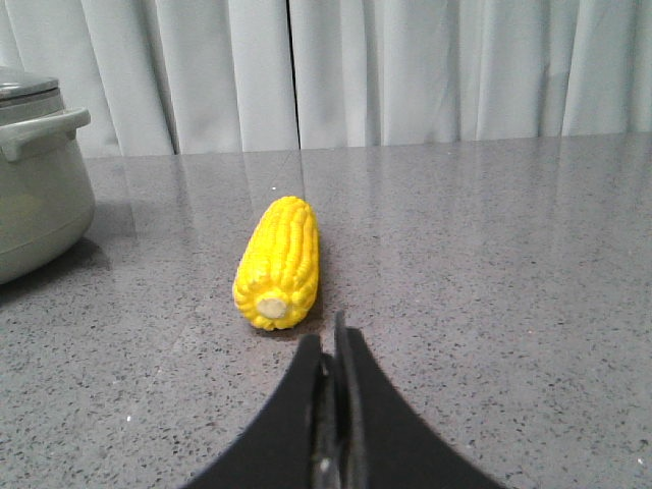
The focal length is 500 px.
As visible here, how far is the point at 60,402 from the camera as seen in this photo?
261 millimetres

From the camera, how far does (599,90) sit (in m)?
0.711

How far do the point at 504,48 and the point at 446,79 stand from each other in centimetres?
8.5

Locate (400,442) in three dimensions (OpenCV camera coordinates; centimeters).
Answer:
(1.1, 2.9, 7.1)

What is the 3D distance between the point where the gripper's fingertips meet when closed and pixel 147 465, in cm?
14.6

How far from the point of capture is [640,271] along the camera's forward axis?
0.348m

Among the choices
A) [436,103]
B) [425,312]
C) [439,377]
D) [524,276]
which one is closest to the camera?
[439,377]

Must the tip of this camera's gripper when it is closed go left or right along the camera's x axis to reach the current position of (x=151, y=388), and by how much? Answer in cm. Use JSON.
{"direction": "left", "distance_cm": 9.3}

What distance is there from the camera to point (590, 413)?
229 mm

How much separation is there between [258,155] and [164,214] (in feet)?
0.846

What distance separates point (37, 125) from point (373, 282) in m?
0.255

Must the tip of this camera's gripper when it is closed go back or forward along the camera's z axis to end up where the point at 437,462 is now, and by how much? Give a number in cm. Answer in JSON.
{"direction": "back", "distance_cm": 5.1}

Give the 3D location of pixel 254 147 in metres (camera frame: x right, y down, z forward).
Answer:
(-0.107, -0.133, 0.781)

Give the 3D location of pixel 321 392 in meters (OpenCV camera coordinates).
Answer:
(0.000, 0.028, 0.088)

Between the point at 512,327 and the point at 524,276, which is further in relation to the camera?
the point at 524,276

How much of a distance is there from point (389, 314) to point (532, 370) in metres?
0.090

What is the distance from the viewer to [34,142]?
0.353 metres

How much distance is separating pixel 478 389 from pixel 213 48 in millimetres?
639

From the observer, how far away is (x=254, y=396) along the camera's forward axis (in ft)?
0.836

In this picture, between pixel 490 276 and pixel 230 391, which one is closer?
pixel 230 391

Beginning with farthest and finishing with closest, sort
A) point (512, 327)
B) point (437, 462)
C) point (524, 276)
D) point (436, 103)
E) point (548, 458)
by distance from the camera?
1. point (436, 103)
2. point (524, 276)
3. point (512, 327)
4. point (548, 458)
5. point (437, 462)

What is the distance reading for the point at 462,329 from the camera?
297 millimetres

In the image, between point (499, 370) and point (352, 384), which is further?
point (499, 370)

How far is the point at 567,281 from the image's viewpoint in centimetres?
34.3

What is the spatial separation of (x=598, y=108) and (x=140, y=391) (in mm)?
719

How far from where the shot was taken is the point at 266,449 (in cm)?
7.0

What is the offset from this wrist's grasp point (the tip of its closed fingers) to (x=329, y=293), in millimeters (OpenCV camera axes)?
(2, 11, 232)
